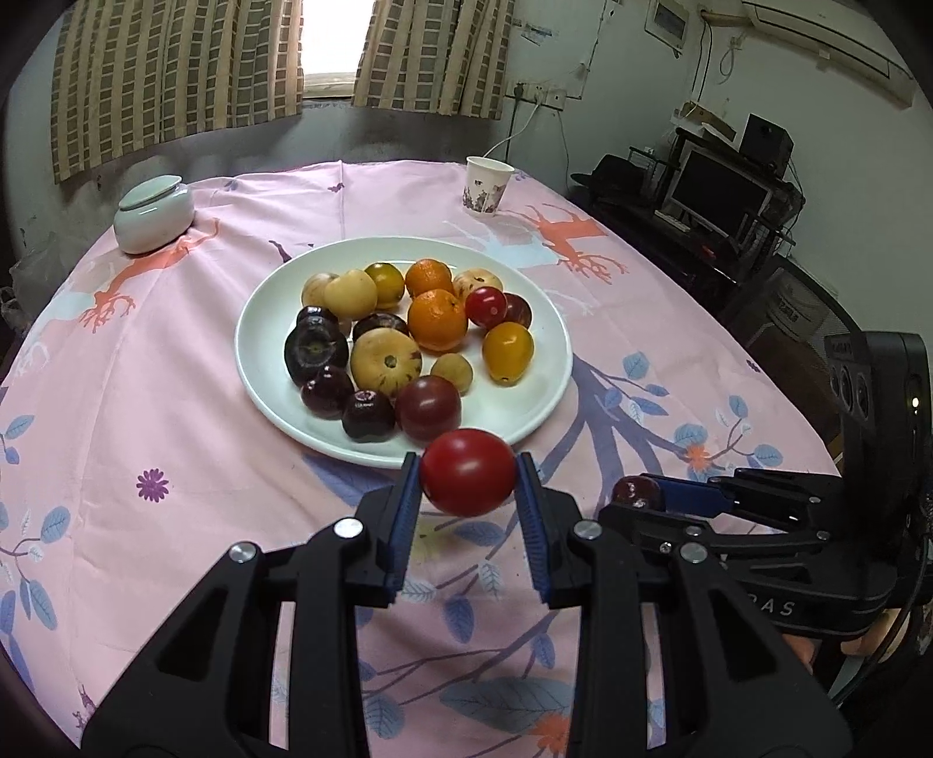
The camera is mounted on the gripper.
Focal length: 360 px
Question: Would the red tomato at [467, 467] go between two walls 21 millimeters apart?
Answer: No

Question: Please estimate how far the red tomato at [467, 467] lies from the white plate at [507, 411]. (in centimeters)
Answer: 13.9 centimeters or so.

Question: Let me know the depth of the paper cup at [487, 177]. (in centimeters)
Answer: Around 45.8 centimeters.

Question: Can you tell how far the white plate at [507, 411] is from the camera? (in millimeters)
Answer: 245 millimeters from the camera.

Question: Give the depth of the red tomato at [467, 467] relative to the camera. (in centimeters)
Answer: Approximately 10.9 centimeters.

